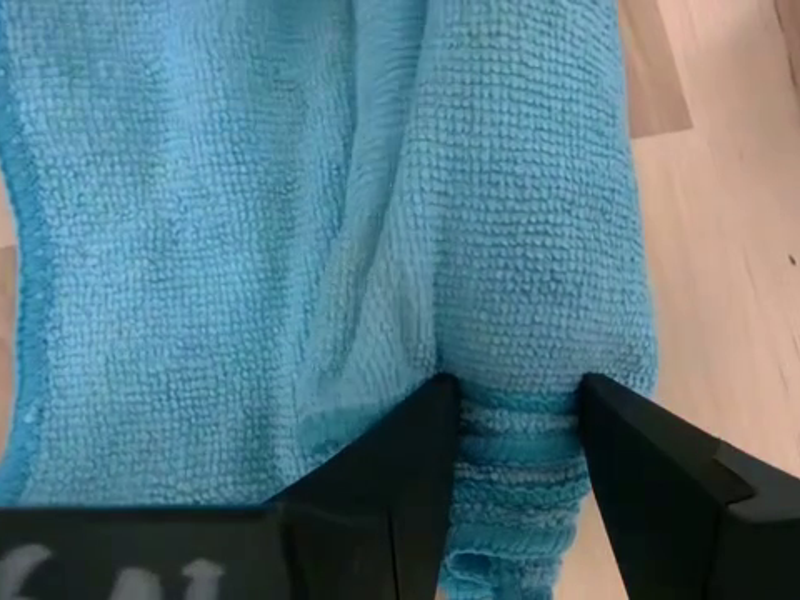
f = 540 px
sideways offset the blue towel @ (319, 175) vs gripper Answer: I'd say 40 millimetres to the left.
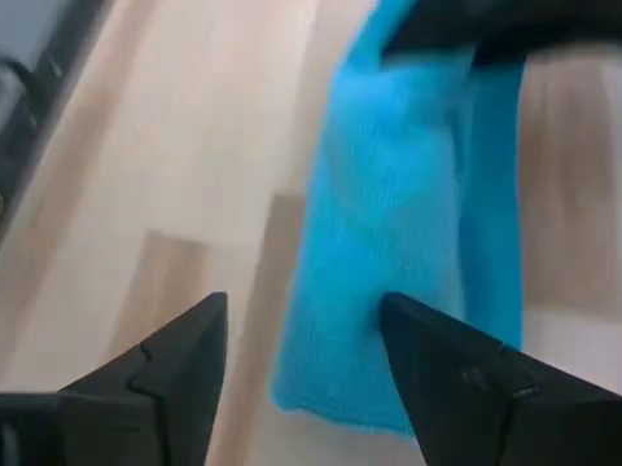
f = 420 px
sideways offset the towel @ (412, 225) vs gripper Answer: I'd say 31 millimetres to the right.
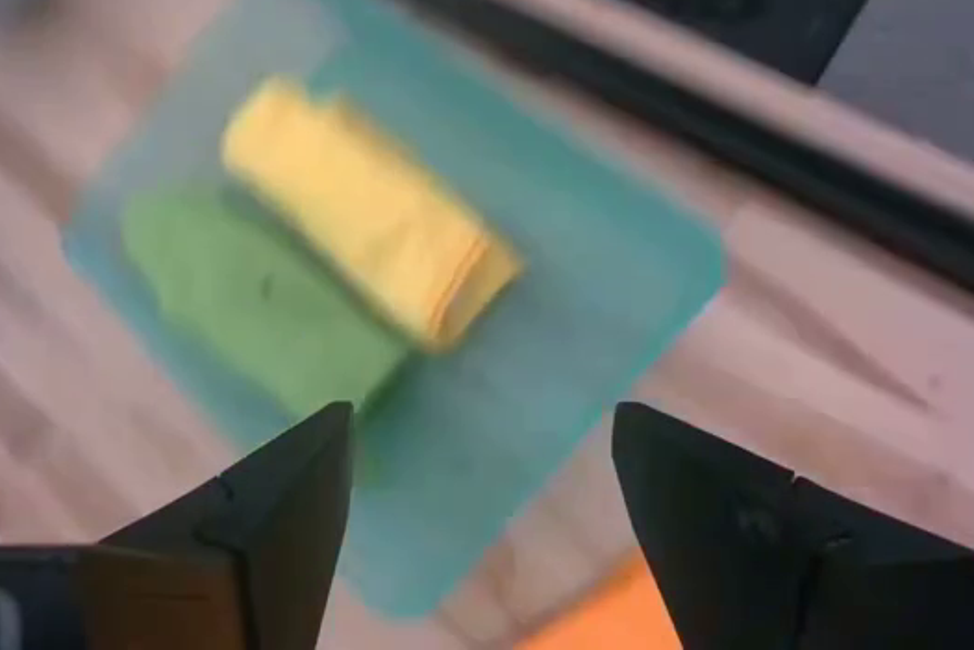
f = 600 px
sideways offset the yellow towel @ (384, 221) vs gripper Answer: I'd say 27 millimetres to the left.
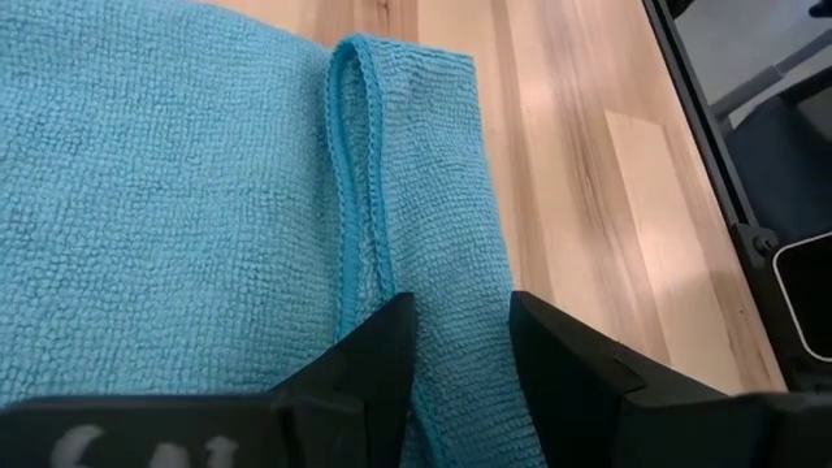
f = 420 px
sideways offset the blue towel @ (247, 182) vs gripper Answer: I'd say 52 millimetres to the left.
